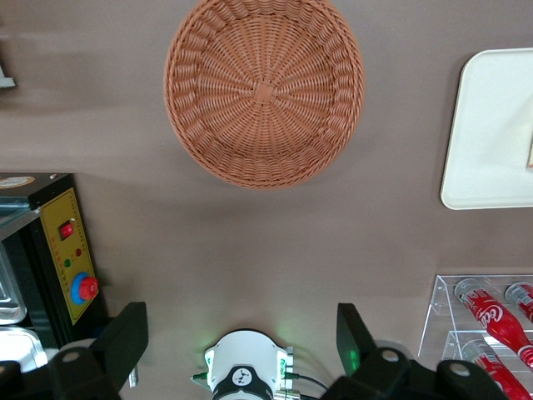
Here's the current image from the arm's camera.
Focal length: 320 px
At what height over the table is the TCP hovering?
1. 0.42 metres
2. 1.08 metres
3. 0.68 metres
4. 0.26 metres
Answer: 1
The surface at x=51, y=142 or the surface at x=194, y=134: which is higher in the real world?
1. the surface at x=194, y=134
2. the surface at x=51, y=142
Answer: 1
